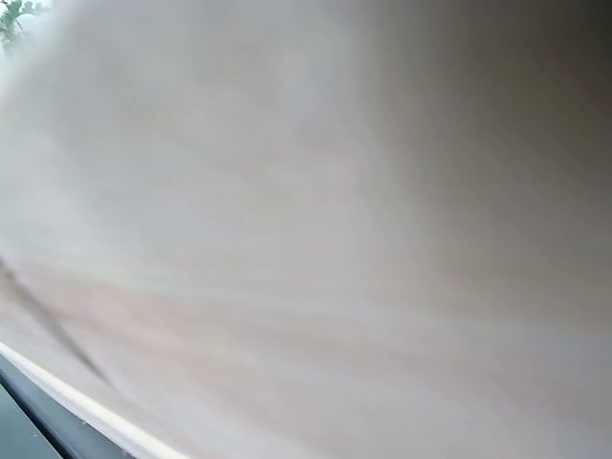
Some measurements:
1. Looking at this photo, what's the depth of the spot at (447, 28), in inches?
Its depth is about 2.4 in.
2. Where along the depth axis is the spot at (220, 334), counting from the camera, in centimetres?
Roughly 10.0 cm.
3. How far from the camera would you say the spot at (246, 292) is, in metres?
Depth: 0.098 m.
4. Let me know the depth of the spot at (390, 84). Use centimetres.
Looks like 7.0 cm.
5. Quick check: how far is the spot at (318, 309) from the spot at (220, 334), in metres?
That's roughly 0.038 m.
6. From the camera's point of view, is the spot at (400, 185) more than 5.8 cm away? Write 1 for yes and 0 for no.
1
